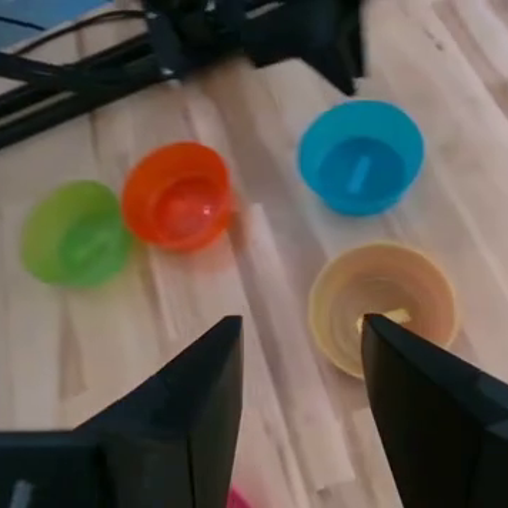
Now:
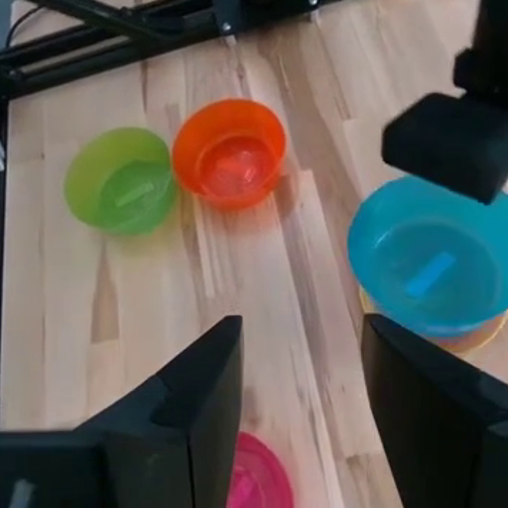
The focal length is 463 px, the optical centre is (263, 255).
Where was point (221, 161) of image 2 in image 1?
[172, 204]
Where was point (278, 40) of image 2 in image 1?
[220, 78]
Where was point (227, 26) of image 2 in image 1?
[168, 71]
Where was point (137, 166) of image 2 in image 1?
[92, 217]
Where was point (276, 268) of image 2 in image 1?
[234, 305]
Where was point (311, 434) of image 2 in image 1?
[282, 469]
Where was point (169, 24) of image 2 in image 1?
[112, 75]
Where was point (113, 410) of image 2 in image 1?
on the gripper
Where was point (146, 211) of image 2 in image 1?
[101, 262]
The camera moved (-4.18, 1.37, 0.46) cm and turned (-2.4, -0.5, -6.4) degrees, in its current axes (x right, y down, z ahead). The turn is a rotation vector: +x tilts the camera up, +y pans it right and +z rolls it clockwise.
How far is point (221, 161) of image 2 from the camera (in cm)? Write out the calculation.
In image 1: (172, 204)
Lens distortion: small
With the camera's turn undone = (172, 204) rotated by (2.4, 0.5, 6.4) degrees = (183, 175)
Disparity in x = 183 - 221 = -38 px
Pixels from centre = 183 - 263 = -80 px
Depth = (focal length * move right - pixels from centre * move ahead) / disparity = (463 * (-4.18) - (-80) * 0.46) / (-38) = (-1935.34 - (-36.8)) / (-38) = -1898.54 / (-38) = 50.0 cm
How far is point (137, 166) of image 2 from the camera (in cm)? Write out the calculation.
In image 1: (92, 217)
Lens distortion: small
With the camera's turn undone = (92, 217) rotated by (2.4, 0.5, 6.4) degrees = (102, 179)
Disparity in x = 102 - 137 = -35 px
Pixels from centre = 102 - 263 = -161 px
Depth = (focal length * move right - pixels from centre * move ahead) / disparity = (463 * (-4.18) - (-161) * 0.46) / (-35) = (-1935.34 - (-74.06)) / (-35) = -1861.28 / (-35) = 53.2 cm
